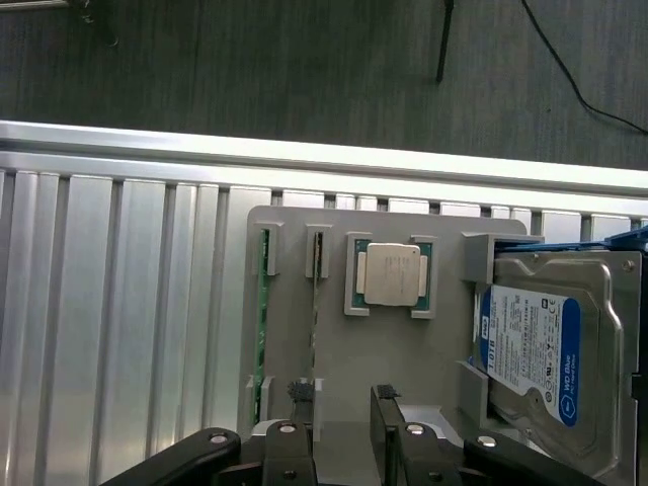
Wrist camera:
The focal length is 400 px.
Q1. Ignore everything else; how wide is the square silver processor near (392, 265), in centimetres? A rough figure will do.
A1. I'd say 4 centimetres.

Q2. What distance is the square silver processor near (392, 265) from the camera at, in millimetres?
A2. About 279 millimetres.

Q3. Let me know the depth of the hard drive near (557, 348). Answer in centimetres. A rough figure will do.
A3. About 19 centimetres.

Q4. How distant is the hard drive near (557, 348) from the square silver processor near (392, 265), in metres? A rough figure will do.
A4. Estimated: 0.11 metres.

